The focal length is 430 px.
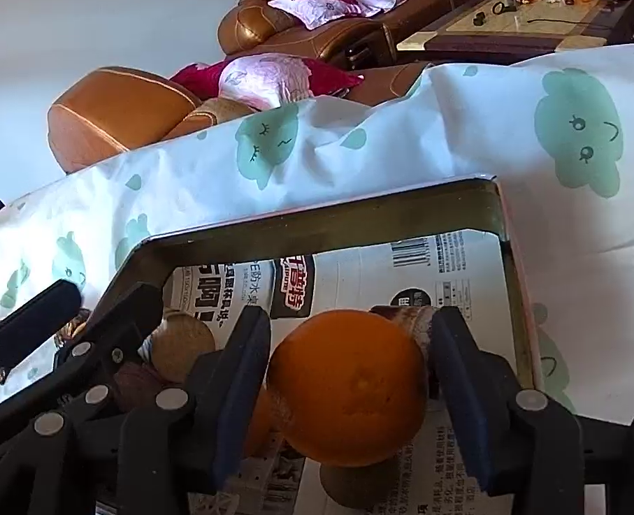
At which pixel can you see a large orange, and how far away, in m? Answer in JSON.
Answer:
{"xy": [349, 388], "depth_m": 0.104}

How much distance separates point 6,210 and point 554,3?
1821 millimetres

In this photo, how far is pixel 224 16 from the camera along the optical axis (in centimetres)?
238.7

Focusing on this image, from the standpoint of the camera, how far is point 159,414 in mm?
74

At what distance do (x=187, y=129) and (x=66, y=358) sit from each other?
42.05 inches

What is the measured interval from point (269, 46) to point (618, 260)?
2.288m

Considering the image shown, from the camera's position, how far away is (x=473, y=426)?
0.076 meters

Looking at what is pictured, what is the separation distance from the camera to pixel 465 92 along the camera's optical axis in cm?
19.9

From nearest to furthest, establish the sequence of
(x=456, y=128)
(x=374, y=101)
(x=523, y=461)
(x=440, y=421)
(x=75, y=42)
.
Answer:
1. (x=523, y=461)
2. (x=440, y=421)
3. (x=456, y=128)
4. (x=374, y=101)
5. (x=75, y=42)

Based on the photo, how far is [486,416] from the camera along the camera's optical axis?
7.4 centimetres

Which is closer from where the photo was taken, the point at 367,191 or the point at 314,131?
the point at 367,191

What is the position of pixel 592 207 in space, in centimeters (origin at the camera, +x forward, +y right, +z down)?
(17.0, 12.8, -2.0)

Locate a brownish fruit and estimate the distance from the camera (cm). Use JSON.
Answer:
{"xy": [349, 490], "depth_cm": 12.6}

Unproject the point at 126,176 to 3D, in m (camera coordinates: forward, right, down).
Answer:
(0.292, -0.142, -0.056)

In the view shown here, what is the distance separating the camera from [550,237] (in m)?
0.178

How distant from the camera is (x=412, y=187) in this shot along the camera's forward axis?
18.2 centimetres

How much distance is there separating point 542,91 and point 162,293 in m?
0.243

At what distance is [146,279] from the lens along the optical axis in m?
0.243
